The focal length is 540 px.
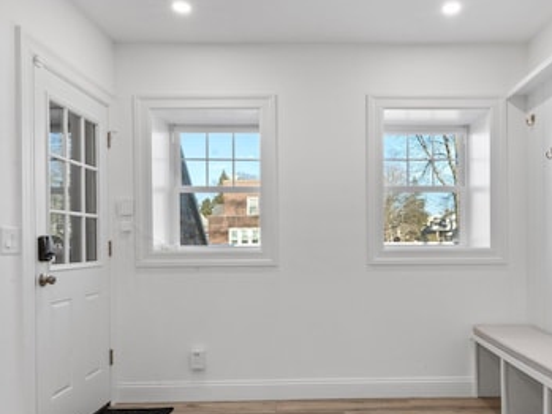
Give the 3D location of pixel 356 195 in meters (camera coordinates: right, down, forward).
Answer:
(0.56, -0.08, 3.67)

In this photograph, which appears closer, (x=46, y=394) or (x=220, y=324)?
(x=46, y=394)

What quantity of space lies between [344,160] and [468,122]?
3.34 feet

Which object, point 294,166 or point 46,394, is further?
point 294,166

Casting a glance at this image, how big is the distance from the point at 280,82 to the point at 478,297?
202 centimetres

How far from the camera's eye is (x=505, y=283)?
3559 millimetres

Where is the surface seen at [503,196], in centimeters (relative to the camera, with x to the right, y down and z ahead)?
(158, -7, 359)

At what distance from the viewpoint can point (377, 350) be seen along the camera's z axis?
142 inches

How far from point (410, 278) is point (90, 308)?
6.79 feet

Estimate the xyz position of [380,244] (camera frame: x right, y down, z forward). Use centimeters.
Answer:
(73, 26, 366)

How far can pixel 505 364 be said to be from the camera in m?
2.97

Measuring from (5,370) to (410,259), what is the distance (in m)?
2.42

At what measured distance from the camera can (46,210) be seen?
292cm

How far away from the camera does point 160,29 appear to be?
362 centimetres

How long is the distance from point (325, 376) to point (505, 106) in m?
2.25

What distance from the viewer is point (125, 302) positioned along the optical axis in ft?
12.4

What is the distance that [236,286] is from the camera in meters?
3.73

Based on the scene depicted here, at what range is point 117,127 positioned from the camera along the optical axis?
3.85m

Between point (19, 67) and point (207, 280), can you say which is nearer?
point (19, 67)

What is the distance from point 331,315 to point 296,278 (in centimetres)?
35

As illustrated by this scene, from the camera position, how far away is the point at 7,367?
8.33ft
